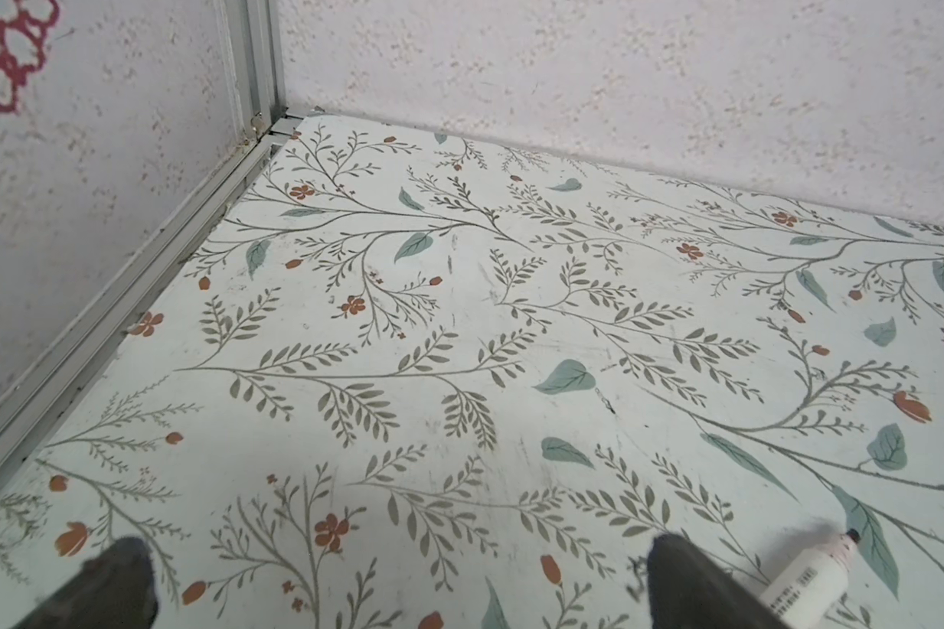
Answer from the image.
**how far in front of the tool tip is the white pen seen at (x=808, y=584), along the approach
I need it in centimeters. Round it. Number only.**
5

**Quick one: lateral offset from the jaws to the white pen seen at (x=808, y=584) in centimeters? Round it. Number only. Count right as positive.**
+14

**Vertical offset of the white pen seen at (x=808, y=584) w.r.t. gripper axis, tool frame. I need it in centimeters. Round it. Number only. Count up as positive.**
-9

